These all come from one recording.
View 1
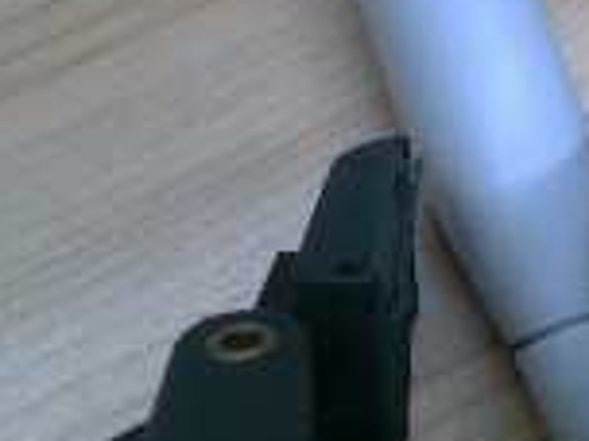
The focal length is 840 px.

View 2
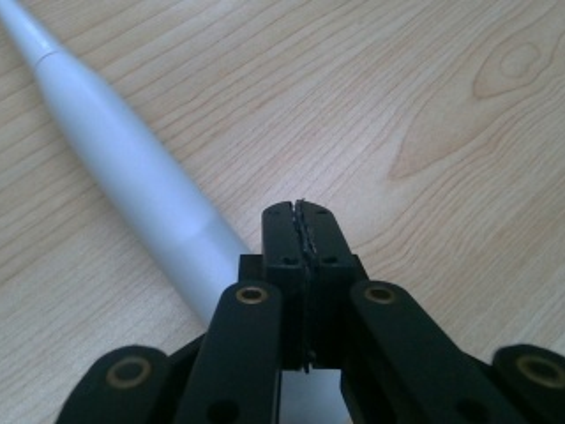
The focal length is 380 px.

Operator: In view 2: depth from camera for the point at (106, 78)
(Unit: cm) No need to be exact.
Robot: 15
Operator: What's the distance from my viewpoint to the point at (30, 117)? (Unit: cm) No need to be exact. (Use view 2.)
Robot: 14
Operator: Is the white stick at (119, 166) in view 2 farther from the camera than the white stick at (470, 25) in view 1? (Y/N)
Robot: Y
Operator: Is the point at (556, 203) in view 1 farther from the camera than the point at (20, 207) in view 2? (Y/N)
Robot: N
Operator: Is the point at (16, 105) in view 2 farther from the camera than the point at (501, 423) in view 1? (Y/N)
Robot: Y
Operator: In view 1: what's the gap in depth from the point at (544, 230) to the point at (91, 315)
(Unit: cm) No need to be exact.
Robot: 3
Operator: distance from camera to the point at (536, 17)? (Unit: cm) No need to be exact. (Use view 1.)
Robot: 10
